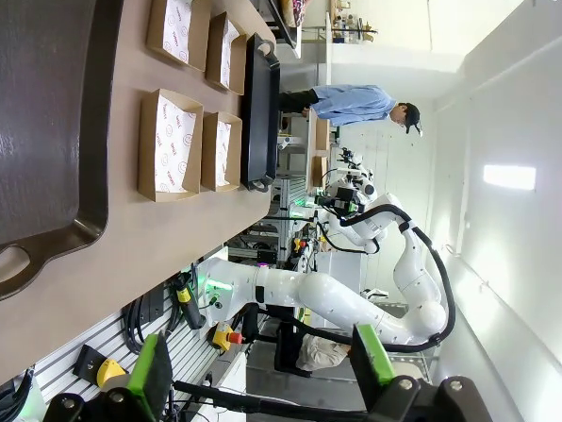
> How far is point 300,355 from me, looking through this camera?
3104 mm.
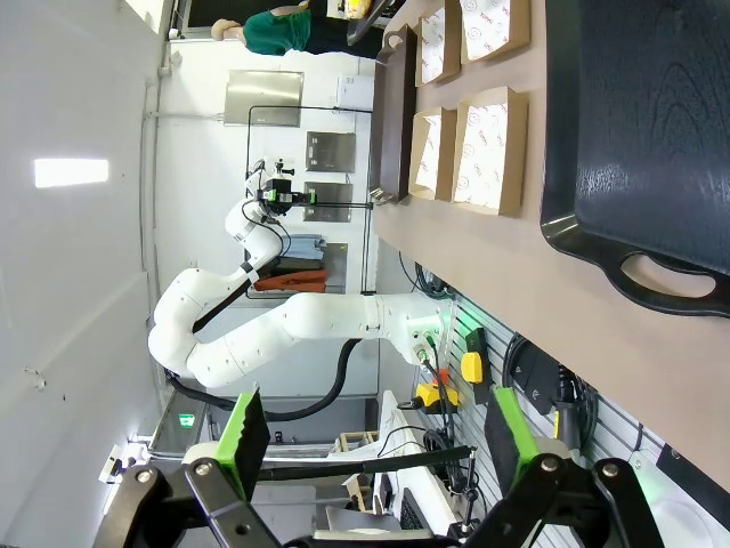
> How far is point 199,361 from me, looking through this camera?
925 mm.
